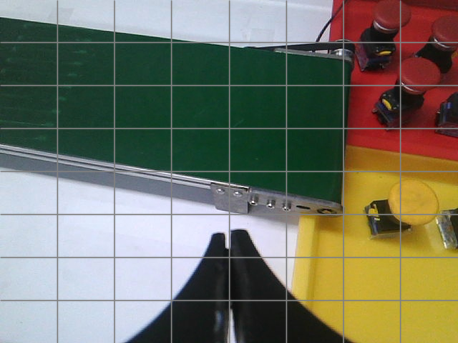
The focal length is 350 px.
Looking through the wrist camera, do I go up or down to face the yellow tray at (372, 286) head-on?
Down.
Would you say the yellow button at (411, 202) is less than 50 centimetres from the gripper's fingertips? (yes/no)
Yes.
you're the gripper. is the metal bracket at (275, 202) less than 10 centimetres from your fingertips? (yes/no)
No.
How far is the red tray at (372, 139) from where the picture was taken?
~35.5 centimetres.
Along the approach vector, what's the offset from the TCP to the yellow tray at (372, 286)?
~17.0 centimetres.
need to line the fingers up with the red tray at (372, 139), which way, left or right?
Right.
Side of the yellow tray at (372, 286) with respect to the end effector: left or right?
Right.
